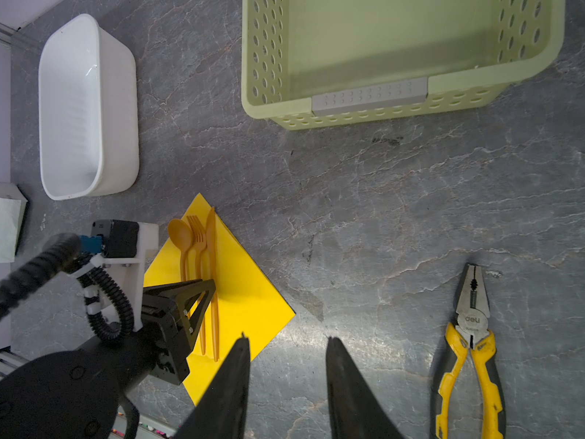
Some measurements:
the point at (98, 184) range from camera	33.3 cm
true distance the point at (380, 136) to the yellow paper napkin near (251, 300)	23.1 cm
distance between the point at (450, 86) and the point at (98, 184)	40.9 cm
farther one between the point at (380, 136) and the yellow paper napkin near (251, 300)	the yellow paper napkin near (251, 300)
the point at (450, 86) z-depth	15.5 cm
